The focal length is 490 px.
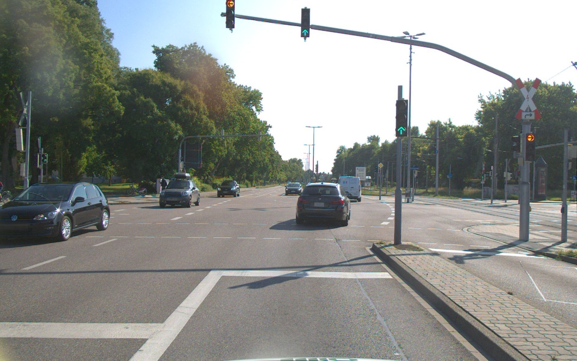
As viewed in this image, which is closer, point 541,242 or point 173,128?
point 541,242

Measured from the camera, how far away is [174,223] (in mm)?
17227

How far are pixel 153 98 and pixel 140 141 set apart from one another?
4.05 m

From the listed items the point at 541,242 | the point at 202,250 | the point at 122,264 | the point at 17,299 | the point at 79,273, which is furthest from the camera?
the point at 541,242

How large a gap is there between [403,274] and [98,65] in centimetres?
3925

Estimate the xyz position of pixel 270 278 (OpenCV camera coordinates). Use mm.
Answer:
(-354, 1522, 7669)

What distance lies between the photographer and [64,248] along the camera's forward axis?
1083 centimetres

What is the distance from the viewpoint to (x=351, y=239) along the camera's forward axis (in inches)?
514

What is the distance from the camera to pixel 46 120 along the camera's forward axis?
1685 inches

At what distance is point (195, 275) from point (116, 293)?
4.92 ft

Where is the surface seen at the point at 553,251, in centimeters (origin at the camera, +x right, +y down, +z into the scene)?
(636, 172, 1185)

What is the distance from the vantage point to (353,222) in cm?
1866

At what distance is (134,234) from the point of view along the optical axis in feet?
45.4

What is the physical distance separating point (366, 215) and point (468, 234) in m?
7.02

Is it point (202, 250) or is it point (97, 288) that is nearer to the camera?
point (97, 288)

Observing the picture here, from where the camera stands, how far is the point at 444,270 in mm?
7832

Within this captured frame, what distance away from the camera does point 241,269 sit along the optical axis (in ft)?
27.3

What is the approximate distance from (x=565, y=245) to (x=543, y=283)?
24.0 ft

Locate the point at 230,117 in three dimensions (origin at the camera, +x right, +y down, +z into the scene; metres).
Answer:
(-7.09, -6.39, 54.44)

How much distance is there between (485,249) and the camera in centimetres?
1193

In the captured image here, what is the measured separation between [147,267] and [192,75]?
145 ft

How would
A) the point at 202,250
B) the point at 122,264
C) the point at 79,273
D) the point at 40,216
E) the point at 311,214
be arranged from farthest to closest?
the point at 311,214, the point at 40,216, the point at 202,250, the point at 122,264, the point at 79,273

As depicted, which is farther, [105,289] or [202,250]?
[202,250]
